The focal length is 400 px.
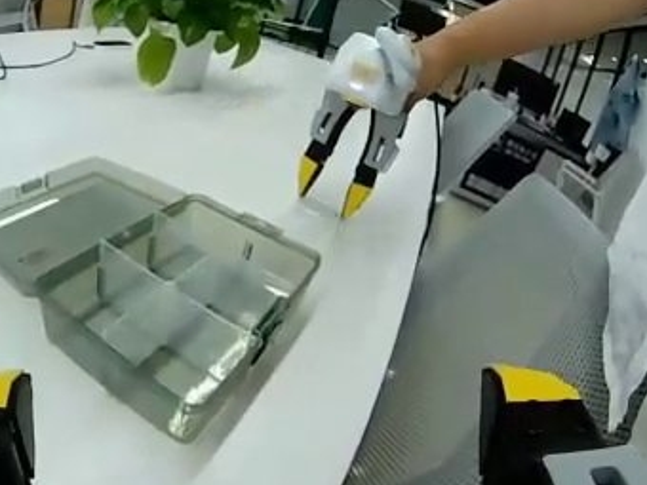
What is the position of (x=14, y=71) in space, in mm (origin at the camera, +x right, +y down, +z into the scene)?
(-581, -320, 543)

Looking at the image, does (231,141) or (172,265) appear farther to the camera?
(231,141)

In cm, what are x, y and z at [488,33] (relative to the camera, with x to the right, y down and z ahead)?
(18.6, -21.4, 36.2)

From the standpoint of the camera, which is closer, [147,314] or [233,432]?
[233,432]

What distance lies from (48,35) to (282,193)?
1000mm

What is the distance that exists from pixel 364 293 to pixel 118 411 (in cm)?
23.3

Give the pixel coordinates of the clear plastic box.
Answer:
(177,297)

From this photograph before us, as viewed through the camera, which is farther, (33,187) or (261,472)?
(33,187)

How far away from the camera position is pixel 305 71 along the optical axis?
51.93 inches

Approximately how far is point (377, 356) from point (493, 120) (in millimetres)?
1069

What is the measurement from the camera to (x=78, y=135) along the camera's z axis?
422mm

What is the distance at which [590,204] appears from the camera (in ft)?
6.727

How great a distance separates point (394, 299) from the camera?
1.215 feet

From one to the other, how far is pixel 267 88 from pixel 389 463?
887 millimetres

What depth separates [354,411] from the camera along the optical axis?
0.250 metres

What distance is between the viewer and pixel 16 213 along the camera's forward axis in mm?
238

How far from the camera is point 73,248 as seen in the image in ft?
0.771

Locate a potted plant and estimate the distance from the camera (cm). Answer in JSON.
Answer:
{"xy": [189, 2], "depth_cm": 57.3}

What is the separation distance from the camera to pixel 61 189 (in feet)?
0.941
